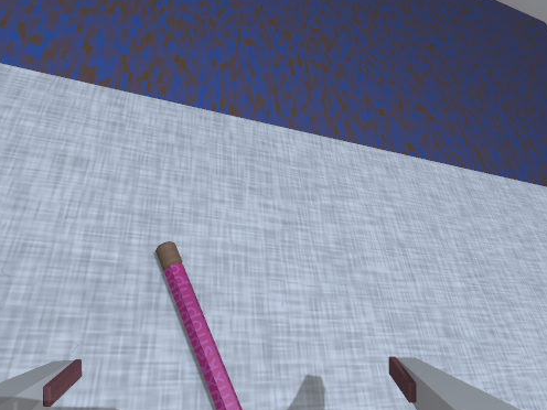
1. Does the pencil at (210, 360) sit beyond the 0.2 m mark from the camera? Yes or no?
No.
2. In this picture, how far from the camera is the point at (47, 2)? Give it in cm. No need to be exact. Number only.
159
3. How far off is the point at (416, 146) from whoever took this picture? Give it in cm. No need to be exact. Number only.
203
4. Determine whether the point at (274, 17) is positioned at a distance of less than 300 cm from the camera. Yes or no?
Yes.
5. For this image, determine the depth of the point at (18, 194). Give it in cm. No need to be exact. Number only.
15
